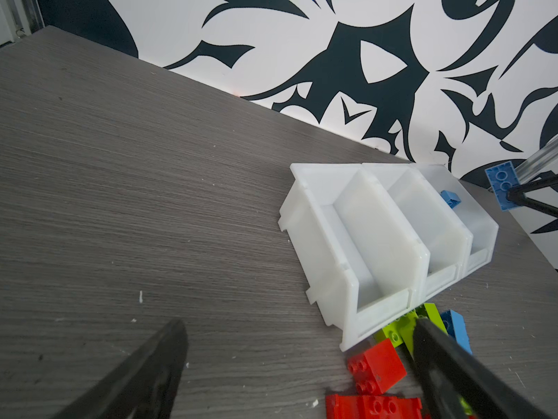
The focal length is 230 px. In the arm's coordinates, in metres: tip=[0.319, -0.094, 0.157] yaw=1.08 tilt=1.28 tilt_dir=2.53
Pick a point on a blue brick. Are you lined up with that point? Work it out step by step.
Blue brick: pixel (501, 175)
Spot straight below the gripper: (223, 395)
Gap right in the image ≈ 0.332 m
Gap up in the image ≈ 0.241 m
Image right, in the arm's axes = (cos(yaw), sin(yaw)) = (cos(1.08), sin(1.08)) = (0.471, 0.882)
Image up, in the arm's axes = (-sin(yaw), cos(yaw)) = (-0.882, 0.471)
Move = gap right × image right + gap up × image up = 0.332 × (0.471, 0.882) + 0.241 × (-0.882, 0.471) = (-0.056, 0.406) m
Target = tip + move = (0.319, -0.094) + (-0.056, 0.406) = (0.263, 0.312) m
Distance to move = √((-0.056)² + 0.406²) = 0.410 m
Lined up (within 0.02 m)? 0.410 ≥ 0.02, so no
